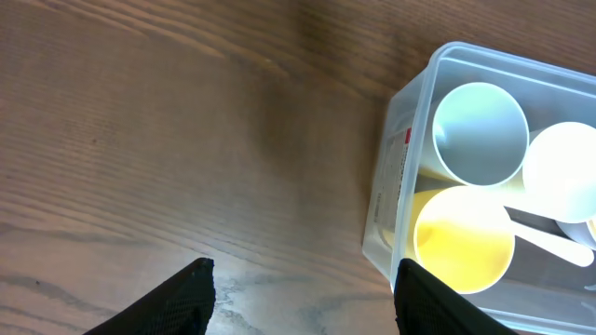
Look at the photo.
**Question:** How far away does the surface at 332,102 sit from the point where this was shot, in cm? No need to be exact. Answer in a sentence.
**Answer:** The camera sees the surface at 332,102 at a depth of 29 cm.

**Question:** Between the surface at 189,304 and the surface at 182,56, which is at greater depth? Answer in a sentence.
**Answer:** Of the surface at 189,304 and the surface at 182,56, the one sitting further away is the surface at 182,56.

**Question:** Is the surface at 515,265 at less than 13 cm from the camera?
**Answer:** no

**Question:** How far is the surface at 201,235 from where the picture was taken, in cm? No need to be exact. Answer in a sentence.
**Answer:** Looking through the camera, the surface at 201,235 is about 27 cm away.

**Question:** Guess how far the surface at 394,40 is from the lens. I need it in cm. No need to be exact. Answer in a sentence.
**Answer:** The photo places the surface at 394,40 at a depth of 31 cm.

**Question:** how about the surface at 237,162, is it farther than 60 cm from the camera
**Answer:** no

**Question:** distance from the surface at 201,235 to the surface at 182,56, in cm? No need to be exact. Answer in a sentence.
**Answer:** The Euclidean distance from the surface at 201,235 to the surface at 182,56 measures 17 cm.

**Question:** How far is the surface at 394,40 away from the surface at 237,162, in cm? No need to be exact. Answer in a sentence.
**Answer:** The surface at 237,162 lies at a distance from the surface at 394,40 of about 20 cm.

